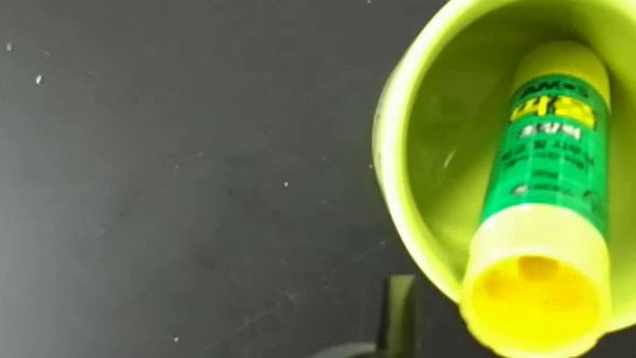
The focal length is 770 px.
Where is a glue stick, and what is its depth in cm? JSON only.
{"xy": [535, 298], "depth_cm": 16.3}
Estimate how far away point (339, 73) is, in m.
0.258
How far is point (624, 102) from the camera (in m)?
0.225
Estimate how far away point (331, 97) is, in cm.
25.9
